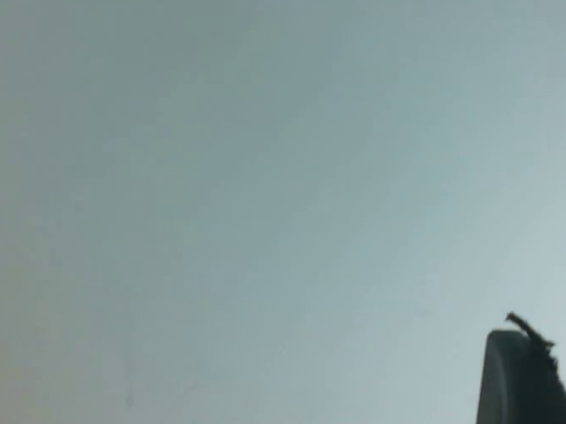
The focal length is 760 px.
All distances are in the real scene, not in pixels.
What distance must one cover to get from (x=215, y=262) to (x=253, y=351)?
0.274 feet

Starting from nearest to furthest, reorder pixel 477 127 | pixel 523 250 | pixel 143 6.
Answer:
pixel 143 6 → pixel 477 127 → pixel 523 250

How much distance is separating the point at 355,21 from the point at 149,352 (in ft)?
0.989

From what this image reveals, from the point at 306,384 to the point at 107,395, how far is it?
16.0 centimetres

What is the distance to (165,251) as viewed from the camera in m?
0.583

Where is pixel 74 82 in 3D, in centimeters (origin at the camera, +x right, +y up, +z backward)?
(-14.6, 9.1, -53.7)

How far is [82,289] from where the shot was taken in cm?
58.4

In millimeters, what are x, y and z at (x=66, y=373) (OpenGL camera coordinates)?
(-168, -125, -602)

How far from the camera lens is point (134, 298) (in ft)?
1.939

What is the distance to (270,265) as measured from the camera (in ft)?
1.965

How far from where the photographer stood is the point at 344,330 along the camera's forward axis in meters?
0.625

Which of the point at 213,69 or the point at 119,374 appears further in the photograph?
the point at 119,374

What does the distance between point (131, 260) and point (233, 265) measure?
7.7 centimetres

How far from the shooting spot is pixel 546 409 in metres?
0.092

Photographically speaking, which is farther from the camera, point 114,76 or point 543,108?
point 543,108

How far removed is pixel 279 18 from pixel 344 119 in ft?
0.294

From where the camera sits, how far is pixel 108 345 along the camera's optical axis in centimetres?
60.0

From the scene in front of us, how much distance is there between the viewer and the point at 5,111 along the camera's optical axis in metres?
0.537

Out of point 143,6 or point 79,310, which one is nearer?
point 143,6

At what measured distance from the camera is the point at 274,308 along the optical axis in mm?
610

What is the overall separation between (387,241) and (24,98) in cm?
29.2

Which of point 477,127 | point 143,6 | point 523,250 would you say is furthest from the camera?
point 523,250

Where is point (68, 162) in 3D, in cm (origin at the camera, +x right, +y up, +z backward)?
(-15.4, 3.6, -55.3)
